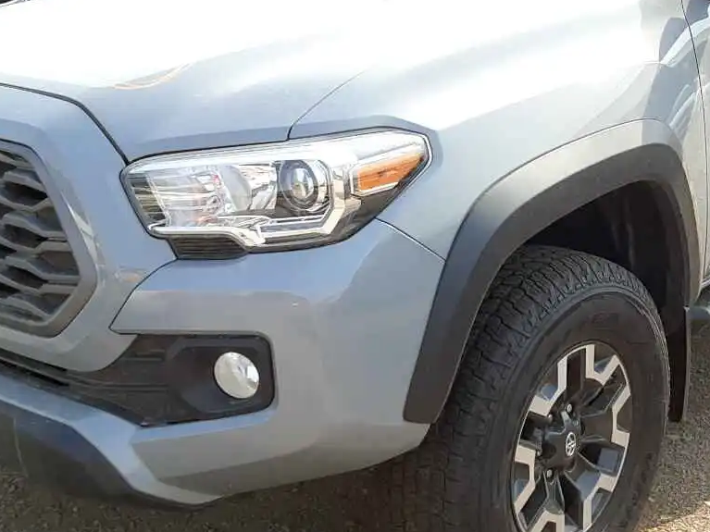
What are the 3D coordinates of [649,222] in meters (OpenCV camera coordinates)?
(0.75, -0.11, 2.85)

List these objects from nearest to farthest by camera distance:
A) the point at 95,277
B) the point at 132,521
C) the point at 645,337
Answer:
the point at 95,277, the point at 645,337, the point at 132,521

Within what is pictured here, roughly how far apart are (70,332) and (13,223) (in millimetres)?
249

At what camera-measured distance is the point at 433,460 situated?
2.34 metres

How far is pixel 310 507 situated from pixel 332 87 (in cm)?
145

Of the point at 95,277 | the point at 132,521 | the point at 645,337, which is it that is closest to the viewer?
the point at 95,277

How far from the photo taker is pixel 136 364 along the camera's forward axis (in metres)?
2.24

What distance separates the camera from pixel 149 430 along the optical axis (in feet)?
7.24

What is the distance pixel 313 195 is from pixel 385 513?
74 centimetres

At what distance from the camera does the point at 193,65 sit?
238 centimetres

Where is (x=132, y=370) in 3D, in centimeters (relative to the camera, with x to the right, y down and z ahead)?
(-42, 20, 225)

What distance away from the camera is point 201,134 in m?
2.18

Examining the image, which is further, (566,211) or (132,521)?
(132,521)

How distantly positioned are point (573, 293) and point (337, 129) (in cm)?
67

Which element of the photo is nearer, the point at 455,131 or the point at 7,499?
the point at 455,131

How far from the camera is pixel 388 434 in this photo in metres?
2.22

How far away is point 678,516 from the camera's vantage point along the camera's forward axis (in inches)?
123

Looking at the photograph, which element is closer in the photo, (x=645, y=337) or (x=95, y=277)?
(x=95, y=277)

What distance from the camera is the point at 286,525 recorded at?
319 centimetres

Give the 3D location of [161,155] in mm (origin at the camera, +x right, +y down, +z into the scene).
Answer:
(-361, -209, 2178)

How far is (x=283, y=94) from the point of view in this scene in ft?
7.36

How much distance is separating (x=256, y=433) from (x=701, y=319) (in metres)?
1.39

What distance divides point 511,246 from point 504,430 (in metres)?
0.38
